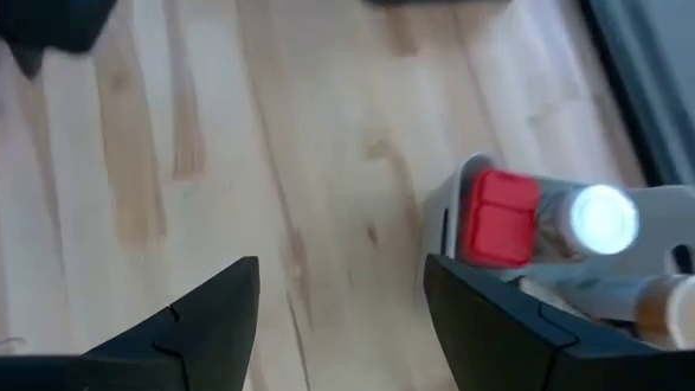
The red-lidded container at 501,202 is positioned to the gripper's right.
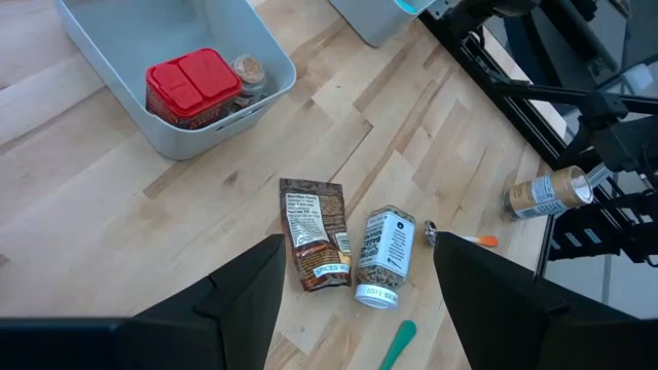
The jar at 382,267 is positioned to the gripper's right.
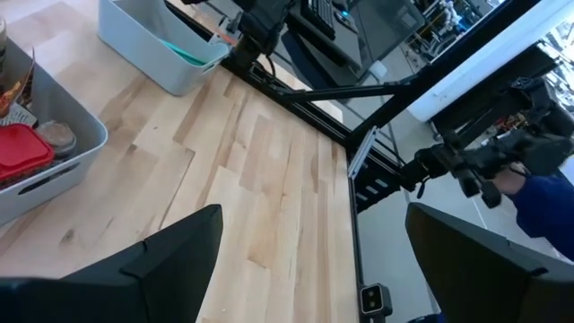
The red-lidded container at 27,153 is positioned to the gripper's left.
